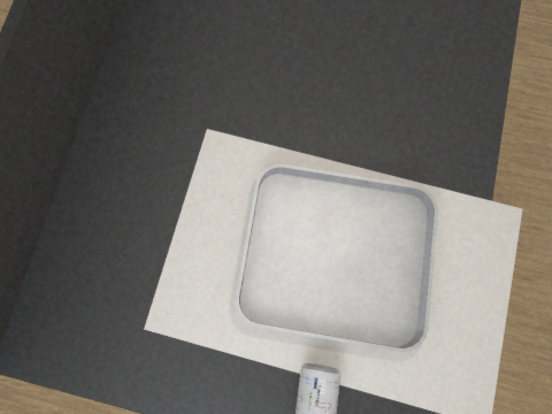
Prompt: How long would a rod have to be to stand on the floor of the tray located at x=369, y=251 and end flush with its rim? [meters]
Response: 0.04

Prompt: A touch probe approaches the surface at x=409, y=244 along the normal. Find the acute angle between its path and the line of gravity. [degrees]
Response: 0

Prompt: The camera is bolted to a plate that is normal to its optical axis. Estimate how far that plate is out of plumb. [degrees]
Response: 77

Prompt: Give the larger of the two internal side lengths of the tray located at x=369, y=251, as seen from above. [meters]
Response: 0.32

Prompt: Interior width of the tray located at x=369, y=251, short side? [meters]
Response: 0.28

